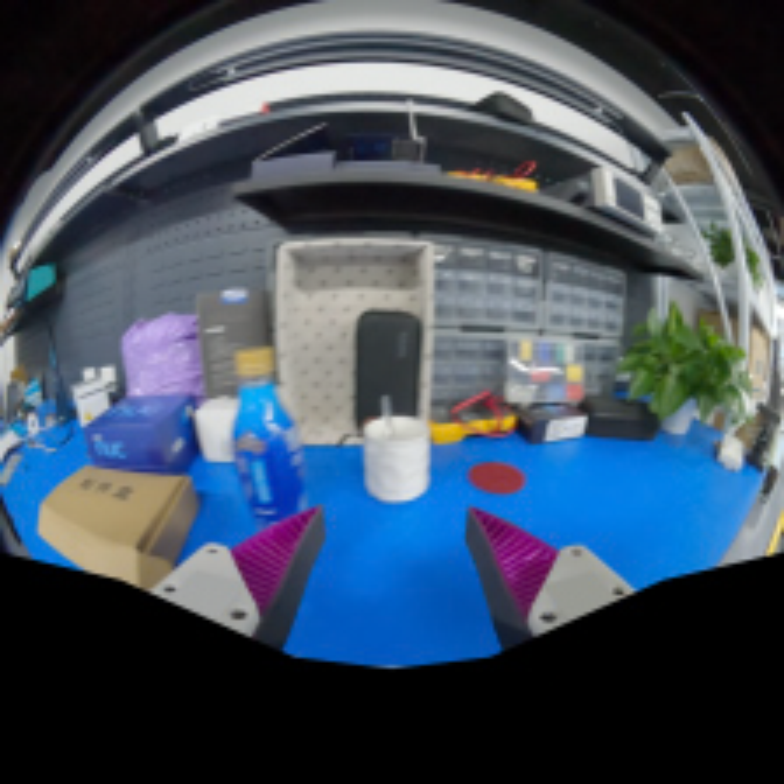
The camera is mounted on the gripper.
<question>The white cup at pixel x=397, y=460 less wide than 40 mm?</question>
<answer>Nope.</answer>
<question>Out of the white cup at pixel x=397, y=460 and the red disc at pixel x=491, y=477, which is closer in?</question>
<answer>white cup</answer>
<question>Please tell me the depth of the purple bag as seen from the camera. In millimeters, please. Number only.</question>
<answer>469</answer>
